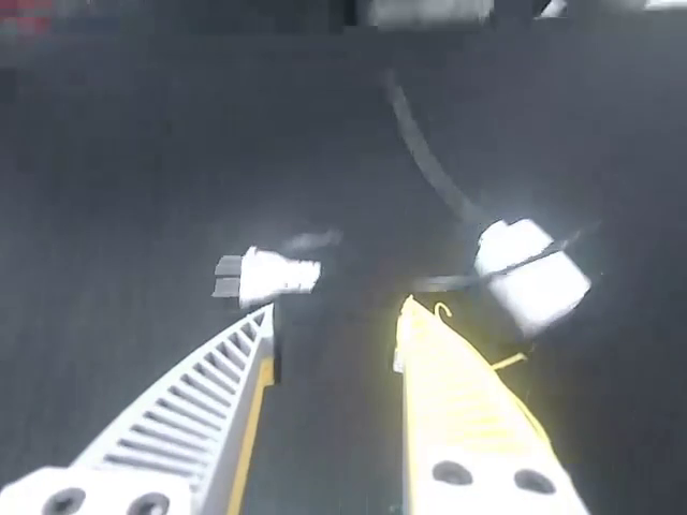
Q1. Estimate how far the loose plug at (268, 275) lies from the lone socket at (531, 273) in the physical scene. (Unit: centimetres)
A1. 15.0

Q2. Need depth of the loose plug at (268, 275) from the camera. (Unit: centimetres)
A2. 28.6

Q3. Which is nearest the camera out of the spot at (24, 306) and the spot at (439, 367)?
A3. spot at (439, 367)

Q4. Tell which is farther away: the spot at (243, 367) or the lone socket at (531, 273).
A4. lone socket at (531, 273)

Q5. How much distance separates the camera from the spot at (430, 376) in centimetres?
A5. 10.4

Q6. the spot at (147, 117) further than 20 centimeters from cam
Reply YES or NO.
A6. YES.

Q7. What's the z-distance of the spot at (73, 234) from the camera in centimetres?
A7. 31.3

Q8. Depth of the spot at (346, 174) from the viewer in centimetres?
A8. 32.4

